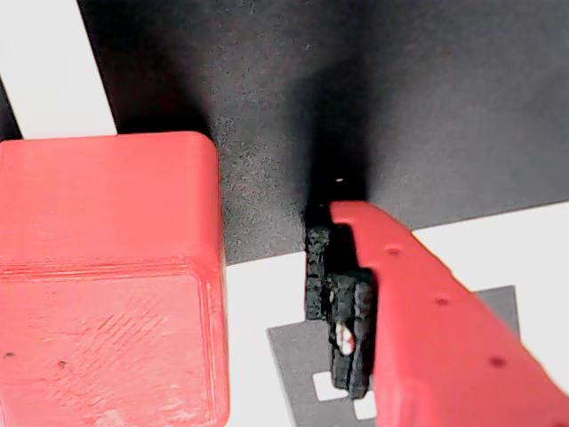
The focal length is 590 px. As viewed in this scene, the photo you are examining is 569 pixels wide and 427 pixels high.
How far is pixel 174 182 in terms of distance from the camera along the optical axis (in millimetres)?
98

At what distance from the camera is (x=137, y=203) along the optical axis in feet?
0.306

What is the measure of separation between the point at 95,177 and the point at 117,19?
0.097ft

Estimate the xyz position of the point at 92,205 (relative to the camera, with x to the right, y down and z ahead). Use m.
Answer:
(-0.034, -0.001, 0.093)

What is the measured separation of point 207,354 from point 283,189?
4.6 cm

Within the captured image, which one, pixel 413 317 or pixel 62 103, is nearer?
pixel 413 317

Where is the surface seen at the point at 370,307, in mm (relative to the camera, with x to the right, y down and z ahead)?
(10, 14, 86)

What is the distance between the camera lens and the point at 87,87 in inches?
4.33

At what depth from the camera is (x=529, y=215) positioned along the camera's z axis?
0.133 m

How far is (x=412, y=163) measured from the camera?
12.4cm

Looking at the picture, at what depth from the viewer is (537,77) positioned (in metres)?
0.116

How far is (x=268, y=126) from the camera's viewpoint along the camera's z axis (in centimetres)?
11.7

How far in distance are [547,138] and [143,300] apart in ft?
0.295

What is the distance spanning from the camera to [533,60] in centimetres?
11.4

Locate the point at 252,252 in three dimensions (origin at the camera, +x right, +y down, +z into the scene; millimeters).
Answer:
(-12, 10, 134)

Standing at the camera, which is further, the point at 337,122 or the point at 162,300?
the point at 337,122

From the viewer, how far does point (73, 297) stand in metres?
0.084

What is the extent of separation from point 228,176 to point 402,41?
0.147ft

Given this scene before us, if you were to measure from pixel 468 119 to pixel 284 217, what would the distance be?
45 millimetres

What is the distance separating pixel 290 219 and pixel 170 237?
0.046 m
